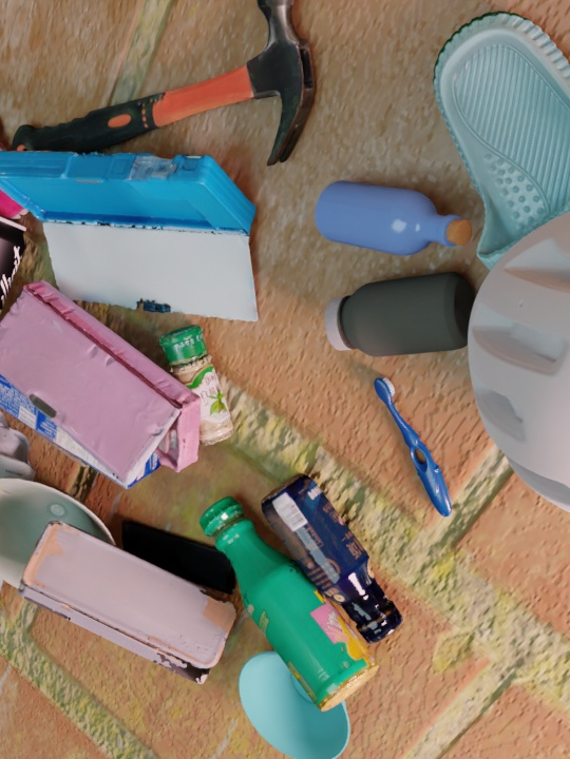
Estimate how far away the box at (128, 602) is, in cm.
99.3
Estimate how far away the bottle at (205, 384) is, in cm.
90.2
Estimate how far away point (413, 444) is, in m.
0.80
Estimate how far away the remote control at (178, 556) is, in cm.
100.7
